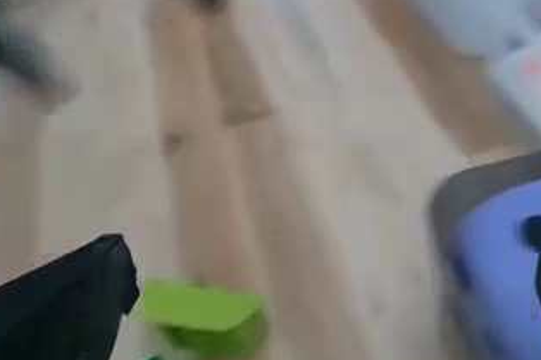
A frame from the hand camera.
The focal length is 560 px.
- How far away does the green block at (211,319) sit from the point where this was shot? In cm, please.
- 25.9 centimetres.
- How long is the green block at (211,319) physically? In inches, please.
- 2.3 inches.
